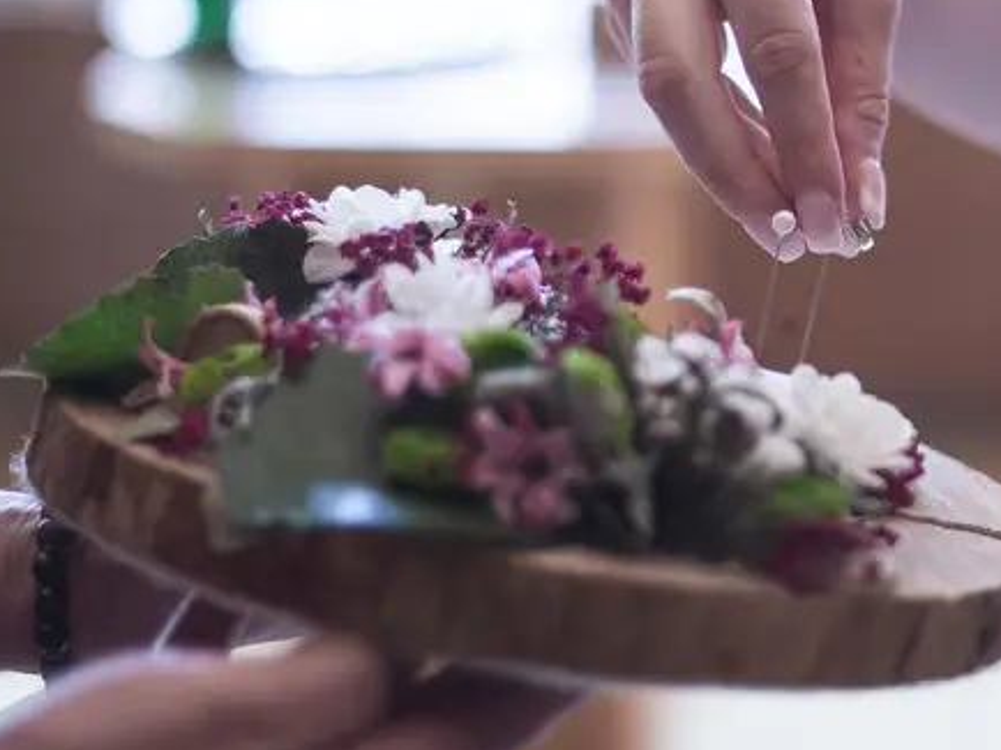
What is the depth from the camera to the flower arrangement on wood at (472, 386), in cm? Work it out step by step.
Edges: (23, 363), (921, 443)
Actual size across the line of sight ~ 27.8 cm
Size in pixels = sqrt((921 - 23)**2 + (443 - 363)**2) = 902 px
Focal length ~ 2280 px
Depth = focal length * actual size / size in pixels = 2280 * 27.8 / 902 = 70.3 cm
